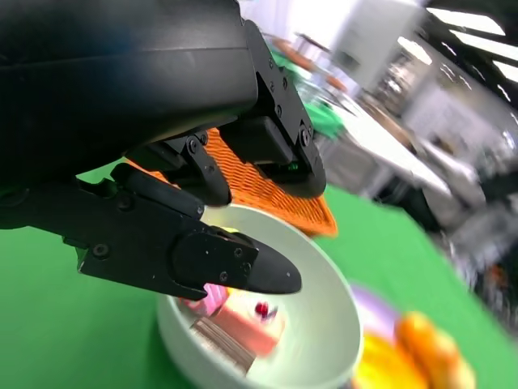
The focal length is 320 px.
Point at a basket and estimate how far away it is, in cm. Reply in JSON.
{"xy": [252, 190], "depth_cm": 55.0}
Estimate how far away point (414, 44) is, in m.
4.611
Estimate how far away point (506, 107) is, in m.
4.085
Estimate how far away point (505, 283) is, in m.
2.540
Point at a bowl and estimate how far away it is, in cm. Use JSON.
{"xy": [316, 356], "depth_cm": 30.4}
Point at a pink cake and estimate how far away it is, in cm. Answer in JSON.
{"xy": [257, 331], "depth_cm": 30.4}
